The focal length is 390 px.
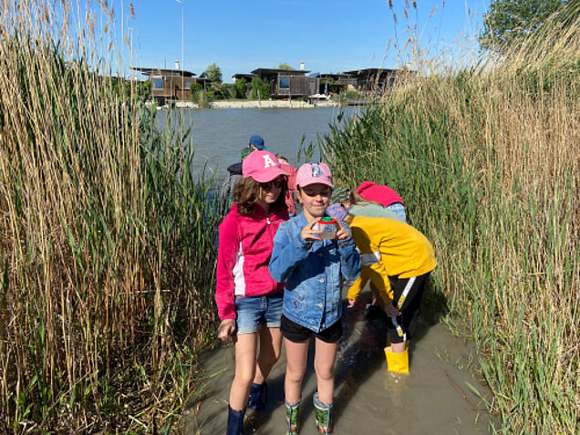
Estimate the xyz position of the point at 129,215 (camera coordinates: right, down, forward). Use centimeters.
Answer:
(-92, -1, 224)

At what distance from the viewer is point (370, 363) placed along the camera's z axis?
9.48ft

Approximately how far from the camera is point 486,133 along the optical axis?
3479mm

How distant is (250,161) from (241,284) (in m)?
0.62

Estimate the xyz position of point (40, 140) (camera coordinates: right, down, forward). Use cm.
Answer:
(-126, -39, 197)

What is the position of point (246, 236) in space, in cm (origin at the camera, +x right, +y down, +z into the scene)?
(-22, 10, 198)

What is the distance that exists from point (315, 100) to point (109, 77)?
170ft

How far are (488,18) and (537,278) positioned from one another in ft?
12.1

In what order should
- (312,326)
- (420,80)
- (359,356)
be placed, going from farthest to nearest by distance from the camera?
(420,80) > (359,356) > (312,326)

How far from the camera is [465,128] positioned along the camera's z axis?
386 centimetres

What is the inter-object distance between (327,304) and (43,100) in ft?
5.96

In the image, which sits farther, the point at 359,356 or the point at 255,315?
the point at 359,356

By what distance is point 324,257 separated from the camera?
1.90 m

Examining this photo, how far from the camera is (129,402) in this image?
2234 millimetres

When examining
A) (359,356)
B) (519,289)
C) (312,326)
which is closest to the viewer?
(312,326)

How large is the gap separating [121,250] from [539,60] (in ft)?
18.9

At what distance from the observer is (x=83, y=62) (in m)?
2.27

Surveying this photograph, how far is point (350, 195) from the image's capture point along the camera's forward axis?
262 cm

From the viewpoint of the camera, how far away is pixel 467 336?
3012 mm

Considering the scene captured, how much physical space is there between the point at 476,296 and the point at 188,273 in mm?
2087

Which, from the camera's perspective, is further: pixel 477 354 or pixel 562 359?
pixel 477 354

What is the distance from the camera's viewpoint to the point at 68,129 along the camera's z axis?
212cm
